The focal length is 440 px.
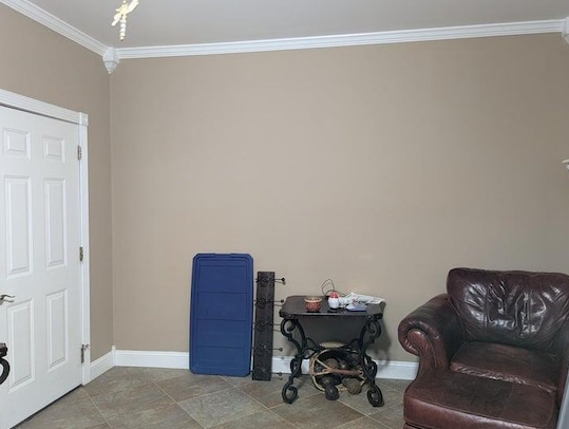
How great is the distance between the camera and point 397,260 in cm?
355

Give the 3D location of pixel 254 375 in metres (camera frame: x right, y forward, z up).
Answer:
(-0.24, 3.59, -1.30)

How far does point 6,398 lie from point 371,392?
237cm

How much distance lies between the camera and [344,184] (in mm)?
3601

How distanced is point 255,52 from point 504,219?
2.41 m

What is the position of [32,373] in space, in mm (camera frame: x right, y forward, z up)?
(-1706, 3031, -1074)

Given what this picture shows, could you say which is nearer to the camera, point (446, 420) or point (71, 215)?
point (446, 420)

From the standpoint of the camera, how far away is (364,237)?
3587 mm

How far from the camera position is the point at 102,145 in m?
3.77

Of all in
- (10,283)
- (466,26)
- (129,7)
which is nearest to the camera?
(129,7)

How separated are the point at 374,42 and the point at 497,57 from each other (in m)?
0.96

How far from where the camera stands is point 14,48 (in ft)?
9.28

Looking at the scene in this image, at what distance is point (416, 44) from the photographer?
136 inches

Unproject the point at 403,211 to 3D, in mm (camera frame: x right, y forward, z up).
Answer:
(961, 3526, 22)

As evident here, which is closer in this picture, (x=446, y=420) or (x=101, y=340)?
(x=446, y=420)

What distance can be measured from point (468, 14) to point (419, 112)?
2.51 ft

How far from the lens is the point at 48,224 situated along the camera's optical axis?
10.3 feet

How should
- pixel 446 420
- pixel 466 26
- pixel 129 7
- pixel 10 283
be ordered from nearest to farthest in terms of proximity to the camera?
pixel 129 7, pixel 446 420, pixel 10 283, pixel 466 26

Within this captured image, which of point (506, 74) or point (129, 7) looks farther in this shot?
point (506, 74)

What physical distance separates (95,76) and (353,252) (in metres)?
2.59

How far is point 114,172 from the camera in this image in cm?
389

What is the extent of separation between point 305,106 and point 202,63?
3.16 feet

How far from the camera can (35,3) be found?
291 centimetres
